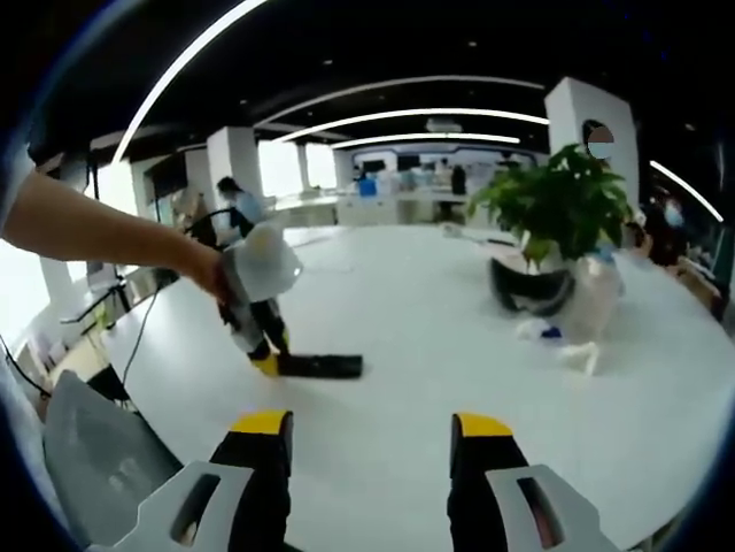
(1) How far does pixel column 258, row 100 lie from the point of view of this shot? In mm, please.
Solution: approx. 2404 mm
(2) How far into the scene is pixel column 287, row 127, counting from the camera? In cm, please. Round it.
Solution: approx. 372 cm
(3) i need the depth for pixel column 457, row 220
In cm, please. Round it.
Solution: approx. 343 cm
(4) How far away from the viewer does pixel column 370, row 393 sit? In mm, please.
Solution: approx. 276 mm
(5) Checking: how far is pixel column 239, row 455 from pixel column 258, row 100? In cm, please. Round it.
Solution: approx. 405 cm
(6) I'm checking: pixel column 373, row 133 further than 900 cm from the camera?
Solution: no
